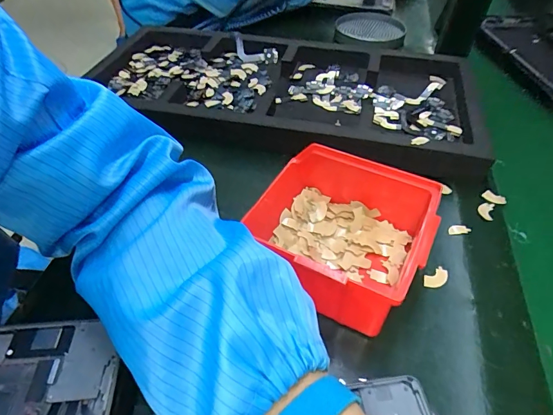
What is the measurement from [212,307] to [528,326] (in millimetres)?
236

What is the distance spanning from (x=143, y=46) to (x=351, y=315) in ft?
1.66

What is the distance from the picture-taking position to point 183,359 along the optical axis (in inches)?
7.58

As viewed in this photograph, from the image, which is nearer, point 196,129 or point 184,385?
point 184,385

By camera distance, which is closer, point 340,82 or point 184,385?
point 184,385

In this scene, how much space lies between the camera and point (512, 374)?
25.5cm

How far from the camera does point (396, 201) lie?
321 millimetres

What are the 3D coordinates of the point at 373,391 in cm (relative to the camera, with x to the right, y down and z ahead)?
(5.8, 11.1, 22.8)

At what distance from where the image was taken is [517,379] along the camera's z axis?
253mm

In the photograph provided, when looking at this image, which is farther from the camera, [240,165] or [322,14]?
[322,14]

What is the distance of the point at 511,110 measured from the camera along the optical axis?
0.53m

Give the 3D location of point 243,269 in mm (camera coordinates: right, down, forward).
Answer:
(-18, 33, 202)

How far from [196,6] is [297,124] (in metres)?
0.41

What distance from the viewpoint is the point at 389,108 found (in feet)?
1.49

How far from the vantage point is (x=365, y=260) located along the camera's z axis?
32.0cm

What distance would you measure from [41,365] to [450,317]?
0.941 feet

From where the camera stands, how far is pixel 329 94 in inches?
19.09

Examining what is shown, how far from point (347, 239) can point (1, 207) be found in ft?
0.83

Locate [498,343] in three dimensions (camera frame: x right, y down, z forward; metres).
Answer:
(0.159, 0.097, 0.271)

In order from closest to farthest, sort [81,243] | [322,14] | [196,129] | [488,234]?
[81,243]
[488,234]
[196,129]
[322,14]

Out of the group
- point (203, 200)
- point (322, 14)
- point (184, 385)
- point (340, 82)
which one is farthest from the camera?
point (322, 14)

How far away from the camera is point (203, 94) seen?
1.559 feet

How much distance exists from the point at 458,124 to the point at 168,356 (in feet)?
1.27
